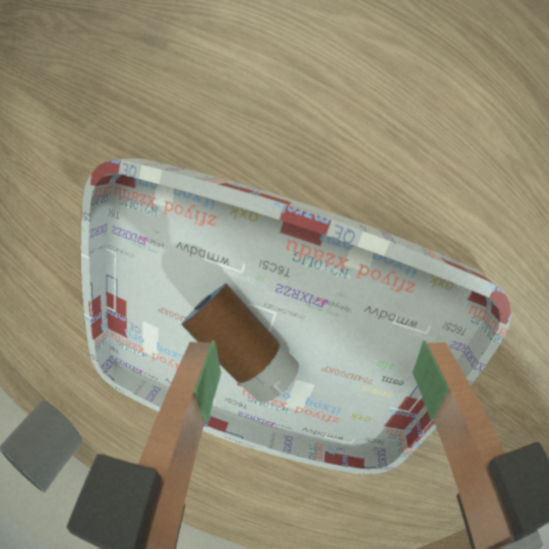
[request] Horizontal and vertical move so the jaws point at the mug, in cm? Reply in plain English.
[reply] 33.0 centimeters to the left and 20.9 centimeters down.
[request] State the distance between the gripper fingertips and the battery. (Unit: cm) Reply in plain English.
[reply] My estimate: 4.3 centimeters.
[request] Which is in closer range of the fingertips, the tray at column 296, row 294 or point column 26, row 137? Reply in plain English.
[reply] Closer one's the tray.
[request] Please state the horizontal and vertical adjustment that aligns the gripper's axis with point column 20, row 206. (Unit: cm) Reply in plain English.
[reply] 24.7 centimeters to the left and 6.0 centimeters up, roughly.
[request] Find the distance between the mug and the camera. (Unit: cm) Reply in plain English.
[reply] About 21.8 centimeters.
